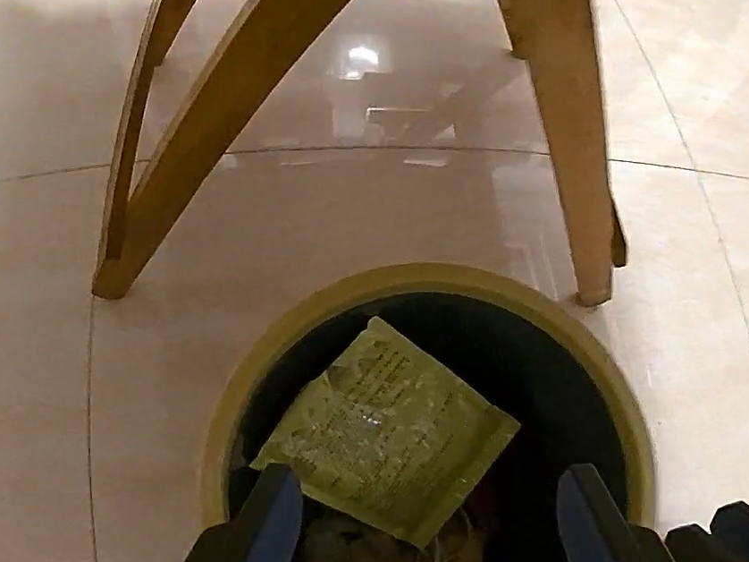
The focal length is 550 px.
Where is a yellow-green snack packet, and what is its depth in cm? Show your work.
Position in the image: (387, 437)
Edges: (335, 509), (442, 365)
Apparent span = √((442 - 335)² + (509 - 365)²) = 179 px
Physical span ≈ 11.3 cm
Depth = focal length · physical span / apparent span = 550 · 11.3 / 179 = 34.7 cm
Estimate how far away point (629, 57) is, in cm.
74.9
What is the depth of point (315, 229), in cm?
54.0
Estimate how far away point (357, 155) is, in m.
0.577
